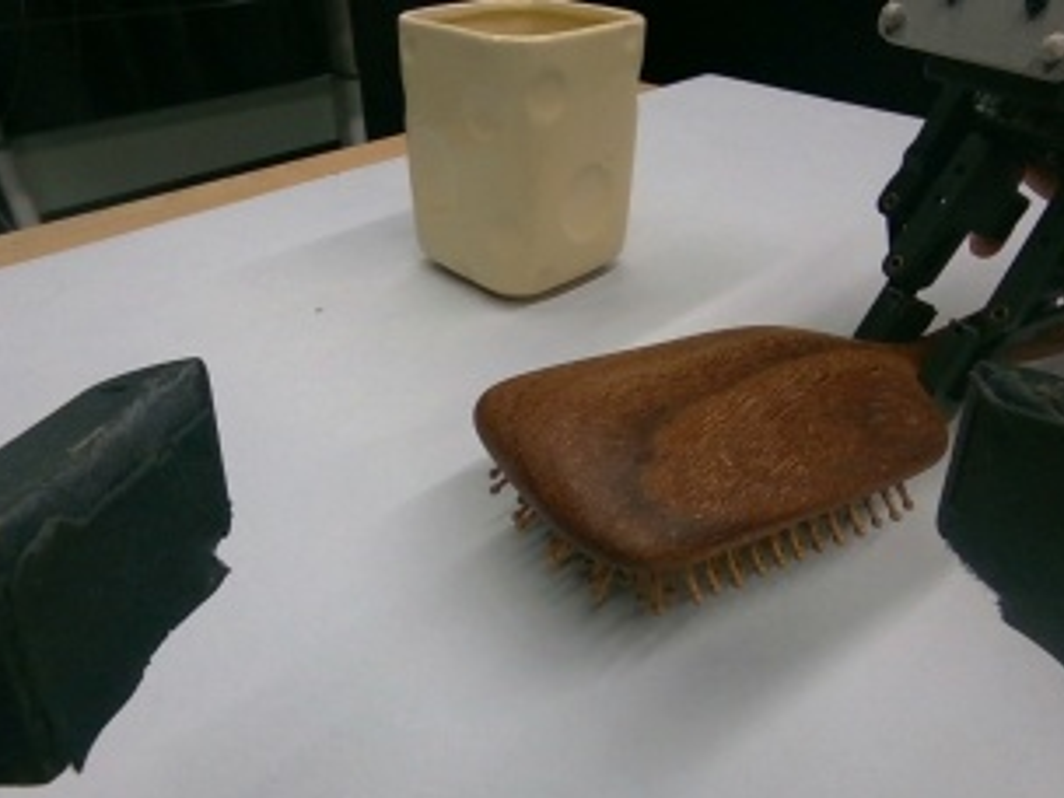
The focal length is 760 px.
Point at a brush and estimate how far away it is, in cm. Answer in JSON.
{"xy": [708, 453], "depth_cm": 19.6}
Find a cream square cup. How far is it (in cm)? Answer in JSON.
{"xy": [519, 64], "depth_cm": 27.3}
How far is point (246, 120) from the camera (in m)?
1.64
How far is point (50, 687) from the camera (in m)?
0.06
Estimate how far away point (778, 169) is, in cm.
48.8
